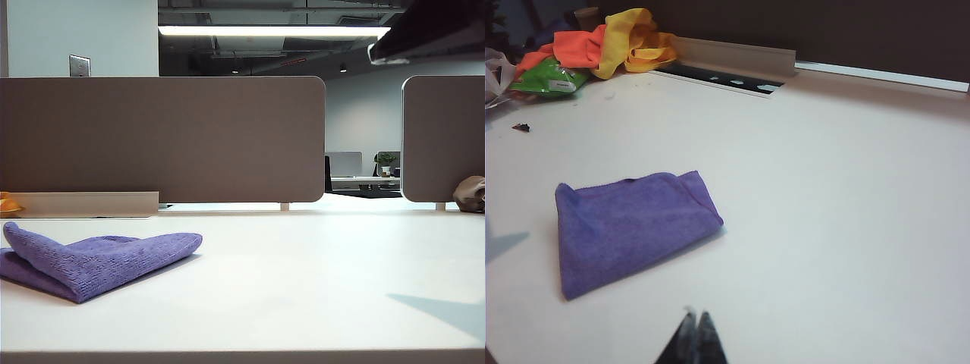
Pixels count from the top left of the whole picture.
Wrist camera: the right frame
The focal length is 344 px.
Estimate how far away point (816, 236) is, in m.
0.371
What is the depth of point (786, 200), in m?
0.423
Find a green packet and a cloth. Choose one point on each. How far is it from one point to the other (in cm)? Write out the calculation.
Green packet: at (549, 78), depth ≈ 75.8 cm
Cloth: at (630, 227), depth ≈ 38.6 cm
Offset across the image ≈ 39.7 cm
Depth offset = 75.8 - 38.6 = 37.2 cm
Distance = √(offset across the image² + depth offset²) = √(39.7² + 37.2²) = 54.4 cm
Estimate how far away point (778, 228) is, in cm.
38.7
